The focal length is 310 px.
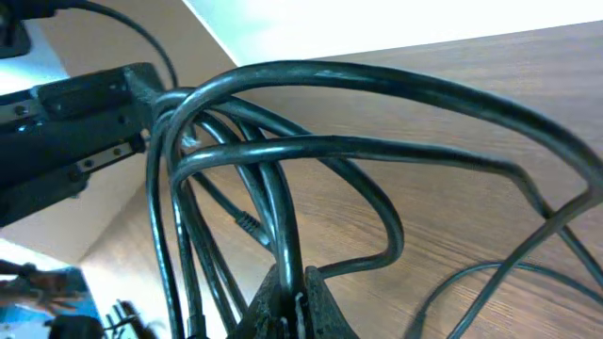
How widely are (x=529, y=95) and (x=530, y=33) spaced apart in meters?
0.144

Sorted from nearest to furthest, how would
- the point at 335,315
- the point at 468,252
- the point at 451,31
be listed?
the point at 335,315, the point at 468,252, the point at 451,31

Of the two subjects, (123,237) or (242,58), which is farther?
(242,58)

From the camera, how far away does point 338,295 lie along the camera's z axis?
0.397 meters

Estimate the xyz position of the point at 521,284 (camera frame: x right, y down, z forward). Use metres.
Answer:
(0.222, 0.115, 0.301)

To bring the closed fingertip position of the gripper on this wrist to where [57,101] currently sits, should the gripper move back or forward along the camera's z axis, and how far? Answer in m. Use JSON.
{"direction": "forward", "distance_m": 0.093}

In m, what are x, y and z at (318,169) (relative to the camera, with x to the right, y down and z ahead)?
(0.037, 0.000, 0.562)

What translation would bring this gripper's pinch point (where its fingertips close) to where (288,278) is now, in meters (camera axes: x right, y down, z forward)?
(-0.002, -0.007, -0.018)

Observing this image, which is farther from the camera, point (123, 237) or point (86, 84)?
point (123, 237)

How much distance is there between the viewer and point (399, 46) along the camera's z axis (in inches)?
26.19

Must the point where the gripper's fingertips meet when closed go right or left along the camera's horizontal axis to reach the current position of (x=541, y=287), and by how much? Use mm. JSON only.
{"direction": "right", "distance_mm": 234}

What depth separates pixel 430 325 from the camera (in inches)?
12.70

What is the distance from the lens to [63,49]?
0.769 m

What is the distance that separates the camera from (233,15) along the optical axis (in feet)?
2.945

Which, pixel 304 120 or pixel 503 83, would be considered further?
pixel 304 120

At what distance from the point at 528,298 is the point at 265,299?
33.4 centimetres

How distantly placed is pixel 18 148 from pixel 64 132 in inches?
0.98

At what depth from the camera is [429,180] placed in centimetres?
42.7

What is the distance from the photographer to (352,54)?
2.471ft

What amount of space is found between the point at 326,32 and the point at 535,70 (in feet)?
1.498

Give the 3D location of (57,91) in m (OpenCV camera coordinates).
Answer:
(-0.149, -0.047, 0.186)

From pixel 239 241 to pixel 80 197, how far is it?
585 millimetres

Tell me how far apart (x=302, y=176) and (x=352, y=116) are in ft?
0.514

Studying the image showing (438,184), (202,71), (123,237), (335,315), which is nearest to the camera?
(335,315)

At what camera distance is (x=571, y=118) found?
373mm

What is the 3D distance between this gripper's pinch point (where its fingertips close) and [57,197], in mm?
187

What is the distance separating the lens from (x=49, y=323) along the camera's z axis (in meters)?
0.400
